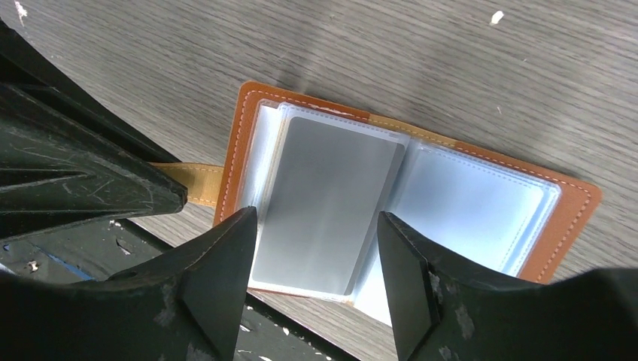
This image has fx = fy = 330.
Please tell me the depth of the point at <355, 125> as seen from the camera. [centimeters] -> 14.1
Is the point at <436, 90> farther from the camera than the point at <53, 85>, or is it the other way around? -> point at <436, 90>
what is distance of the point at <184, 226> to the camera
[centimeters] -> 21.0
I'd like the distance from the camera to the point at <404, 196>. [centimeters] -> 15.0
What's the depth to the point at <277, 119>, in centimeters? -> 13.8
